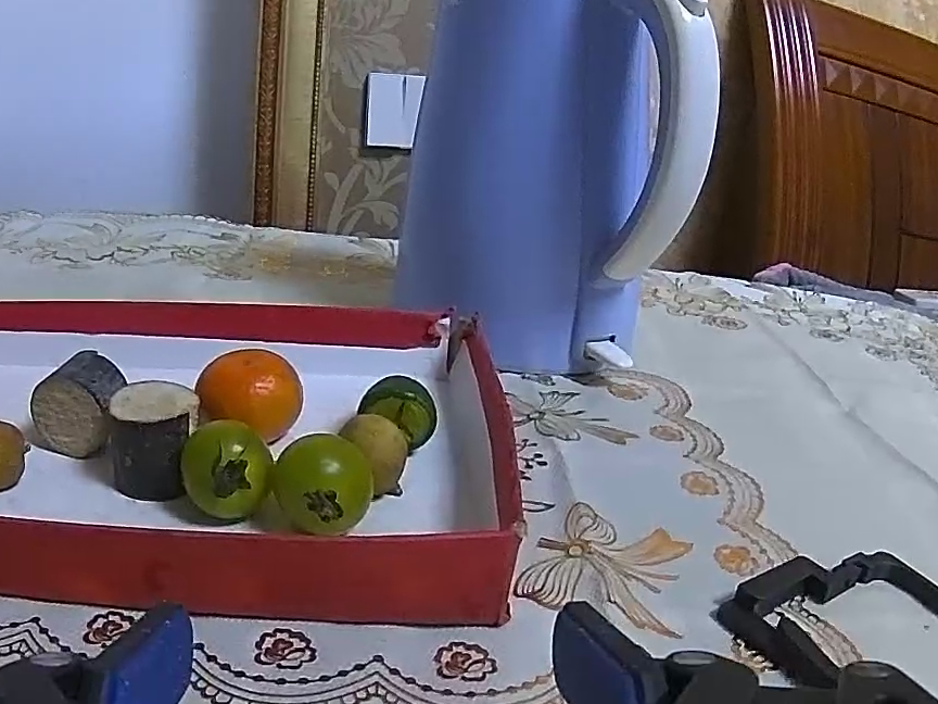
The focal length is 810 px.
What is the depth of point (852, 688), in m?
0.078
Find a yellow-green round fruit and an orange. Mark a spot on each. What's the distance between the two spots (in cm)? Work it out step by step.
Yellow-green round fruit: at (319, 476), depth ≈ 26.7 cm
Orange: at (253, 382), depth ≈ 32.4 cm
Gap across the image ≈ 4.5 cm
Depth gap = 32.4 - 26.7 = 5.7 cm
Distance = sqrt(gap across the image^2 + depth gap^2) = sqrt(4.5^2 + 5.7^2) = 7.3 cm
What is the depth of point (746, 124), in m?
0.993
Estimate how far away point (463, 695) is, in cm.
21.8
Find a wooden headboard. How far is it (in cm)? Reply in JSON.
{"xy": [892, 162], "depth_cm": 96.2}
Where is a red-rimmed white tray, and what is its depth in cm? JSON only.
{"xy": [434, 554], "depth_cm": 22.9}
